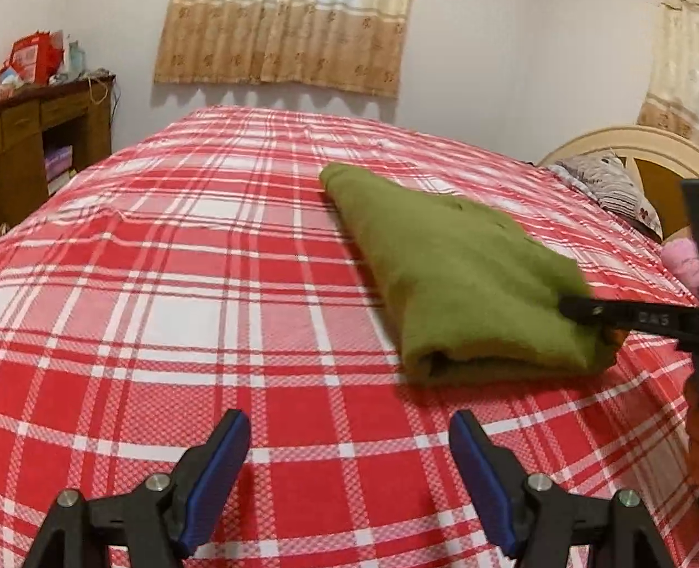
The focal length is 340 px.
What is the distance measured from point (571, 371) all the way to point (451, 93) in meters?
2.318

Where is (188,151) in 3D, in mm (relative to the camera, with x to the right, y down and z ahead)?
(-269, -233, 497)

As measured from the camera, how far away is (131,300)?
184 millimetres

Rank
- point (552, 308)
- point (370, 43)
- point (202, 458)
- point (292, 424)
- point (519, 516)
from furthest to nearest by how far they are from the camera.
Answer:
point (370, 43)
point (552, 308)
point (292, 424)
point (202, 458)
point (519, 516)

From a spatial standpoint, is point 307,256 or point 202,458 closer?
point 202,458

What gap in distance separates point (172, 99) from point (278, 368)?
2253 mm

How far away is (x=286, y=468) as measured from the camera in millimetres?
121

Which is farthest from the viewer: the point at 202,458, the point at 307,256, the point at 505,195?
the point at 505,195

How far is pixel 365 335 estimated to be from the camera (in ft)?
0.661

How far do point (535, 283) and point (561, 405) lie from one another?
0.089 m

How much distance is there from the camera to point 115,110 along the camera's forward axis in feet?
5.275

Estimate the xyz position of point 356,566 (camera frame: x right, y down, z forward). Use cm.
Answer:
(0.3, 10.1, 9.1)

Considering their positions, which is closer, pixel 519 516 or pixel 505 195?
pixel 519 516

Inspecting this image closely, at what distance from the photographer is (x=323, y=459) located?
128 millimetres

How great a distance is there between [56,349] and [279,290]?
151 mm

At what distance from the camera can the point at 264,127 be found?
2.566 ft

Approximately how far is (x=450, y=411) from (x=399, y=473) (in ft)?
0.163

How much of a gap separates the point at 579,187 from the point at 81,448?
165.7 cm

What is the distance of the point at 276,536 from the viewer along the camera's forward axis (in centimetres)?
9.5

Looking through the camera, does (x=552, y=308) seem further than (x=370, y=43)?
No

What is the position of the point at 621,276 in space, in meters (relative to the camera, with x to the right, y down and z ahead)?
(0.489, -0.032, 0.462)

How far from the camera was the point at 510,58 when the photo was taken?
1.835 m

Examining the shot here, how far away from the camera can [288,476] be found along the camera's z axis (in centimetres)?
11.8
